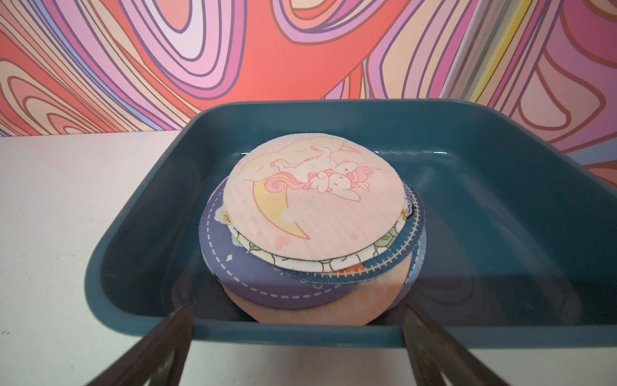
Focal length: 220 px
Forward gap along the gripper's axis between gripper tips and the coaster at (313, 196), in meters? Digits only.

0.117

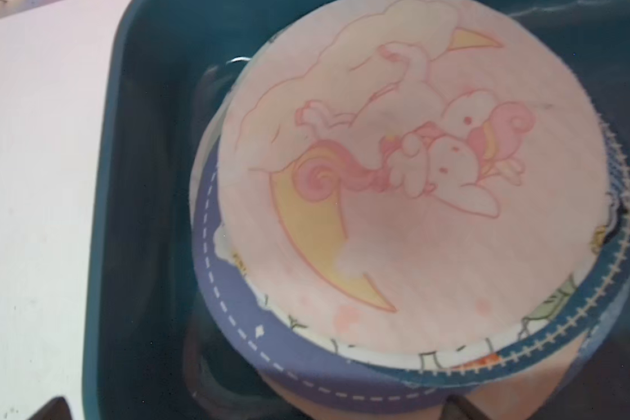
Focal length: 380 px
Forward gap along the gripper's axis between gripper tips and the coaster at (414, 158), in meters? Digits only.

0.110

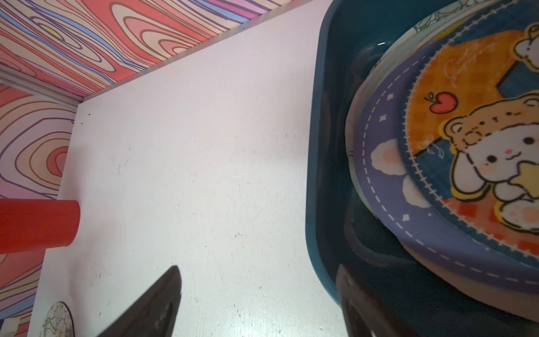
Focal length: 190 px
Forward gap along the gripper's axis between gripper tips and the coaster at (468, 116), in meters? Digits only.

0.075

